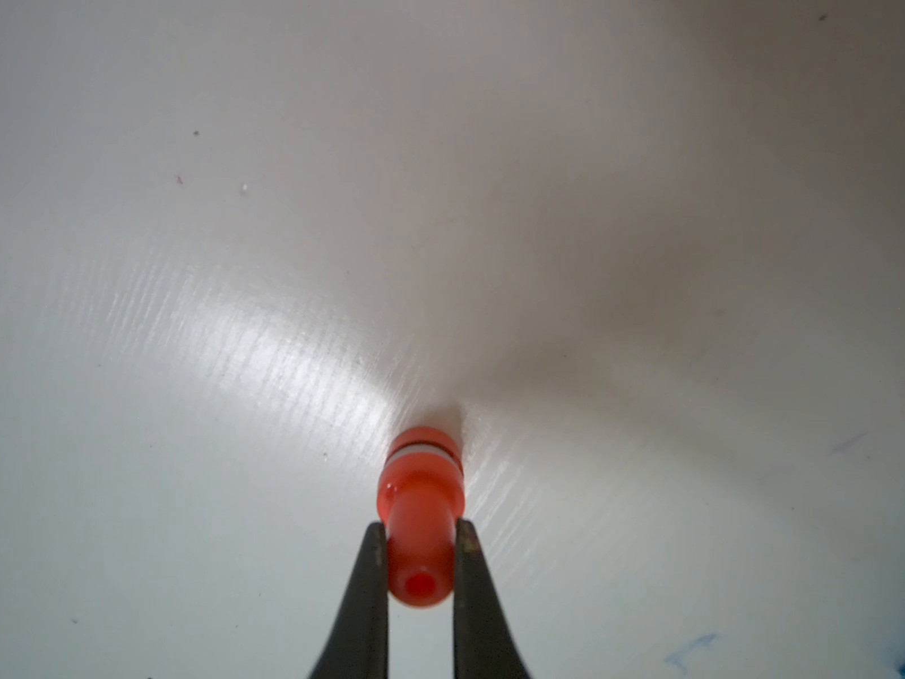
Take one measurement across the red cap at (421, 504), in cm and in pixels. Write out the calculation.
Real size ~ 4.8 cm
Edge pixels: (421, 427), (421, 606)
Size in the image = 606 - 427 = 179 px
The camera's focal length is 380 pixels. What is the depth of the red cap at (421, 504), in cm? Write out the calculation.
Distance from the camera = focal length * real size / size in the image = 380 * 4.8 / 179 = 10.2 cm
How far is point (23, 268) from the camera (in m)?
0.108
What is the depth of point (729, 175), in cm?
10.4
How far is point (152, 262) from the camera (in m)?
0.108
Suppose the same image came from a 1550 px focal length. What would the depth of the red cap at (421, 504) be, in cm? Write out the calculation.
Distance from the camera = focal length * real size / size in the image = 1550 * 4.8 / 179 = 41.6 cm
